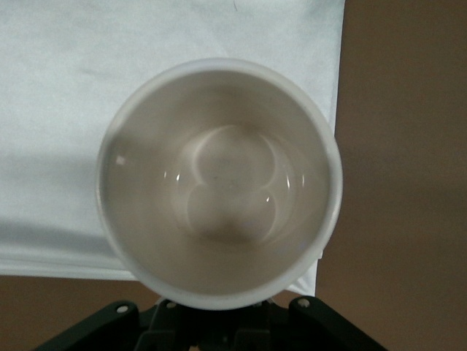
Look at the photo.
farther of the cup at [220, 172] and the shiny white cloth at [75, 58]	The shiny white cloth
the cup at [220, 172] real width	9.7cm
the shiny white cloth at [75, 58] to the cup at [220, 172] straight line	21.5cm
